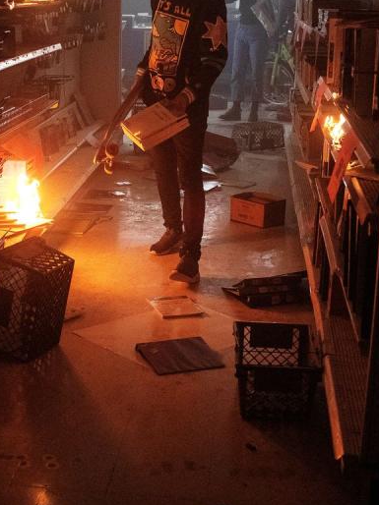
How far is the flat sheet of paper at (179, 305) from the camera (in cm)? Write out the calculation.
Opposite edges: (153, 308), (199, 305)
Physical size ≈ 23.7 cm
Size in pixels = √((199 − 153)² + (308 − 305)²) = 46 px
Focal length ≈ 880 px
Distance = focal length × physical size / size in pixels = 880 × 23.7 / 46 = 453.4 cm
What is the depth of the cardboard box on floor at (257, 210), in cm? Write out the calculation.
Opposite edges: (229, 206), (286, 213)
Physical size ≈ 39.1 cm
Size in pixels = √((286 − 229)² + (213 − 206)²) = 57 px
Distance = focal length × physical size / size in pixels = 880 × 39.1 / 57 = 603.6 cm
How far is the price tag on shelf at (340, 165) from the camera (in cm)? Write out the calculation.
Opposite edges: (354, 132), (327, 196)
Physical size ≈ 24.9 cm
Size in pixels = √((354 − 327)² + (196 − 132)²) = 69 px
Distance = focal length × physical size / size in pixels = 880 × 24.9 / 69 = 317.6 cm
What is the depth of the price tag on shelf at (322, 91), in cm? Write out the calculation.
Opposite edges: (318, 78), (333, 100)
Physical size ≈ 13.5 cm
Size in pixels = √((333 − 318)² + (100 − 78)²) = 27 px
Distance = focal length × physical size / size in pixels = 880 × 13.5 / 27 = 440.0 cm
